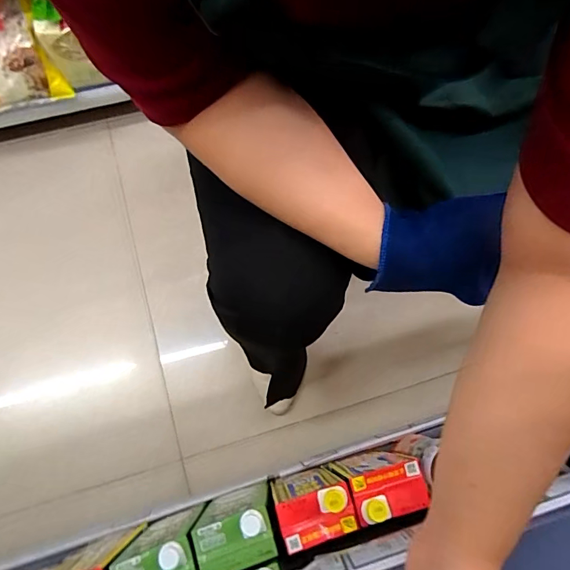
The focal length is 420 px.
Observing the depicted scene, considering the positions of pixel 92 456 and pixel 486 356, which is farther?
pixel 92 456

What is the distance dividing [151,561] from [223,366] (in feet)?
1.376

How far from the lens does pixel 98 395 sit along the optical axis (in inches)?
34.85

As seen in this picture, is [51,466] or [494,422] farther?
[51,466]

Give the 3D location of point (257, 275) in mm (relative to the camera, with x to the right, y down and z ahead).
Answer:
(-26, -9, 399)

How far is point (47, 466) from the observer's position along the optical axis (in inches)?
32.72

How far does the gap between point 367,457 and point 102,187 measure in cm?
83.5

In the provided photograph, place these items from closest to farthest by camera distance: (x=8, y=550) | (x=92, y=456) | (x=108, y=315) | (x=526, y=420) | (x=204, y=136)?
1. (x=526, y=420)
2. (x=204, y=136)
3. (x=8, y=550)
4. (x=92, y=456)
5. (x=108, y=315)

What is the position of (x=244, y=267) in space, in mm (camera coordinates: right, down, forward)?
(-39, -16, 403)

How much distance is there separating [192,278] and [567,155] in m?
0.793

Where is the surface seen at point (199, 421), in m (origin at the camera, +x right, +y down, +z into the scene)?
(-0.170, 0.273, 0.838)

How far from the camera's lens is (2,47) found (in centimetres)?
81.3

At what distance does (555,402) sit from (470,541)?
0.354 feet

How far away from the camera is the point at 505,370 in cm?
28.3

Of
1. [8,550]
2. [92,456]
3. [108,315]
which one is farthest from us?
[108,315]

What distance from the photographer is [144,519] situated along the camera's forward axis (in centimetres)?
66.3

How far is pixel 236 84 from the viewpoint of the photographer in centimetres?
32.0

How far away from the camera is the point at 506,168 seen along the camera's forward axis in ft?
1.658

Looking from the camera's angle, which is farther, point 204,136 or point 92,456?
point 92,456

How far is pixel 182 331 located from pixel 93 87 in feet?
1.810

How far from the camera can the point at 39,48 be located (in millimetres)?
839

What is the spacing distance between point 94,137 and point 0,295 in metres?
0.487

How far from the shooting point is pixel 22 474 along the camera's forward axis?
2.714 ft
